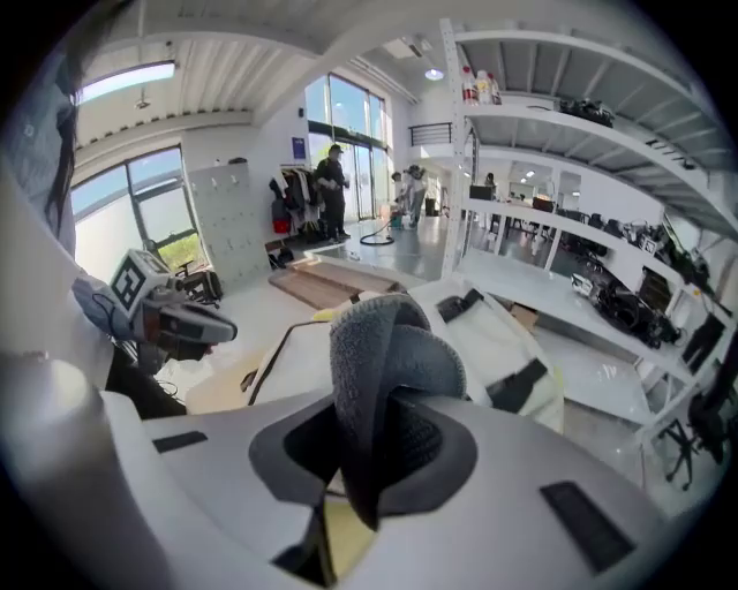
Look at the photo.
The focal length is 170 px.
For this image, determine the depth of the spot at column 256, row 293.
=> 225 cm, roughly.
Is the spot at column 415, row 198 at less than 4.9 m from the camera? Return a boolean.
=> true
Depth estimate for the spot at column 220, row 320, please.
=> The camera is 20 cm from the spot at column 220, row 320.
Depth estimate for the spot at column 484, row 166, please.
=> Roughly 395 cm from the viewpoint.
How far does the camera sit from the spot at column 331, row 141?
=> Maybe 338 cm.
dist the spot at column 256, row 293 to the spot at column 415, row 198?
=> 370 cm
